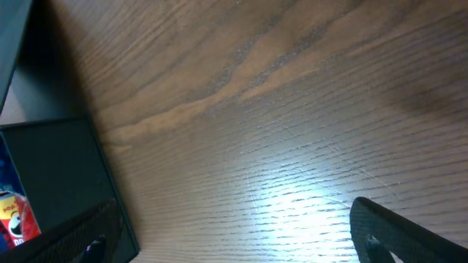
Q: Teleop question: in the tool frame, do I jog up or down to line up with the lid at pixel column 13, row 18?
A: The gripper should go up.
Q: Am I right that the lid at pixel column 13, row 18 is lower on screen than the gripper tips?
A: No.
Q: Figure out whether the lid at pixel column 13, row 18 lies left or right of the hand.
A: Left, that's it.
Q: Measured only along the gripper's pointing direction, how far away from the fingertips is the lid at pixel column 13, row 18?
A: Roughly 26 centimeters ahead of the tips.
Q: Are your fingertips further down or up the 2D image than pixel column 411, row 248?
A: The fingertips are further up in the 2D image.
